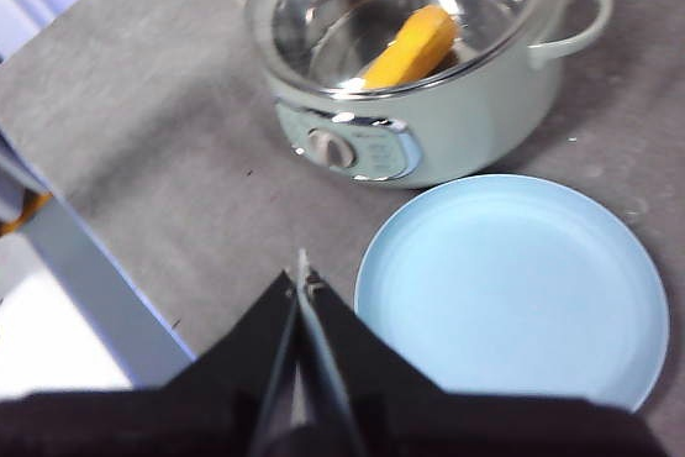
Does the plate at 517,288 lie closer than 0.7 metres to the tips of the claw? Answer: yes
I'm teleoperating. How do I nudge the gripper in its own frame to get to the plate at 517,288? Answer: 0.158 metres right, 0.150 metres down and 0.231 metres forward
